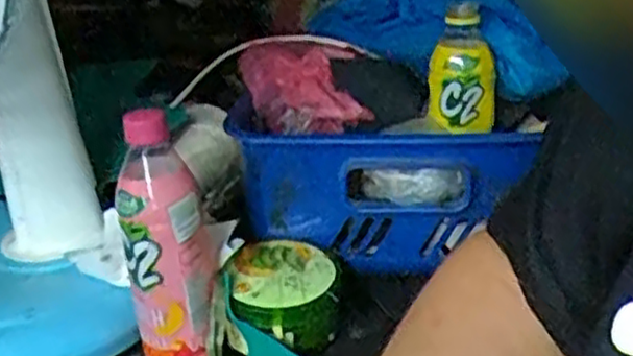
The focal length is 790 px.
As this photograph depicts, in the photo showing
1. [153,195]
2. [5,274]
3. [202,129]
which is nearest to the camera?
[153,195]

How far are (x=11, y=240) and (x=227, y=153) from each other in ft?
0.710

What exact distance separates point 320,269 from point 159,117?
18.3 centimetres

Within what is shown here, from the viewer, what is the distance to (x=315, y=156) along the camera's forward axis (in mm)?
650

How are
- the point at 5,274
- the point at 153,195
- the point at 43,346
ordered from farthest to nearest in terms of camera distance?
1. the point at 5,274
2. the point at 43,346
3. the point at 153,195

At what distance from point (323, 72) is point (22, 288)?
318 millimetres

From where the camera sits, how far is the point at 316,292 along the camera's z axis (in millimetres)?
614

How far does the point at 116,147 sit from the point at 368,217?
0.313m

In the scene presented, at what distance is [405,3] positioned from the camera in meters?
0.785

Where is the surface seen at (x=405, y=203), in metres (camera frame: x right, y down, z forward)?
(0.073, 0.021, 0.648)

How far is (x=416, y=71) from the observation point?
734 mm

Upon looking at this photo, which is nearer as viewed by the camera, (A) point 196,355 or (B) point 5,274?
(A) point 196,355

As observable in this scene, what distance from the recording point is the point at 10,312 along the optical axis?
2.006ft

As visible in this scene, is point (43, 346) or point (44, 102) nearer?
point (43, 346)

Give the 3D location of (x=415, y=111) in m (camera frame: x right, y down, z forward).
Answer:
(0.092, -0.062, 0.726)

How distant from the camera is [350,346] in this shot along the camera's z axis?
25.77 inches

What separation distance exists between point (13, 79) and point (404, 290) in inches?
14.32

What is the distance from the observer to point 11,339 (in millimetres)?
596

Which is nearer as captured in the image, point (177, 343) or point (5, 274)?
point (177, 343)

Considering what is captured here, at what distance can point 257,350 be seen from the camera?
594 millimetres

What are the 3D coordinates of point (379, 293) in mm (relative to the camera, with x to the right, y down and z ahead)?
(54, 100, 676)

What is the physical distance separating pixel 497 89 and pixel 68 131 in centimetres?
41.2

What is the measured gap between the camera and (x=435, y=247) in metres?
0.680
